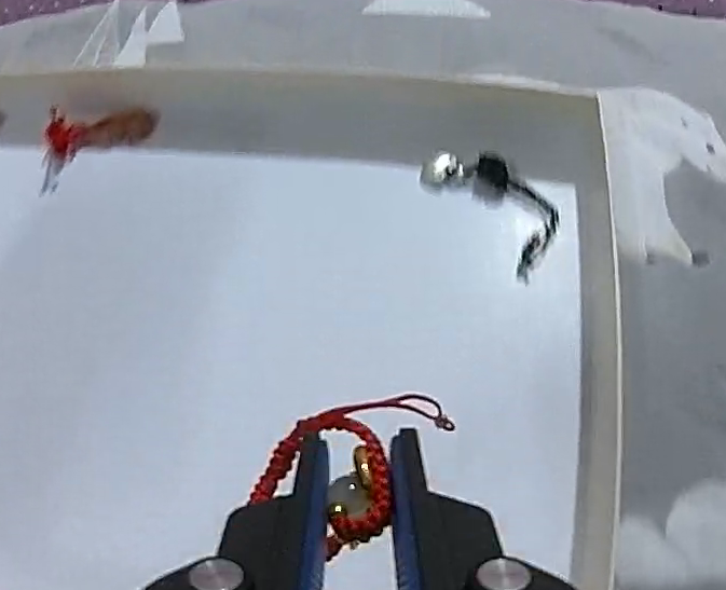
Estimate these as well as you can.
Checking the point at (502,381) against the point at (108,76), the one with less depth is the point at (502,381).
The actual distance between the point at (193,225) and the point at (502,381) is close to 6 in.
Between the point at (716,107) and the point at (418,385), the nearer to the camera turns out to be the point at (418,385).
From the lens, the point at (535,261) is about 10 in away.
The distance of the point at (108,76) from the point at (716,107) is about 12 in.
